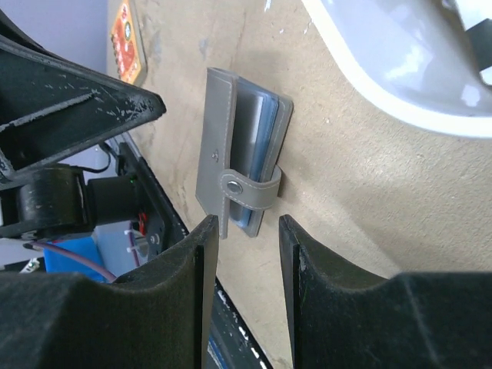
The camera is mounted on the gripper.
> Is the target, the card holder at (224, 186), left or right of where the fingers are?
left
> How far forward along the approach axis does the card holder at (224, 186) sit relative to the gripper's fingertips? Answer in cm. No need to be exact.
3
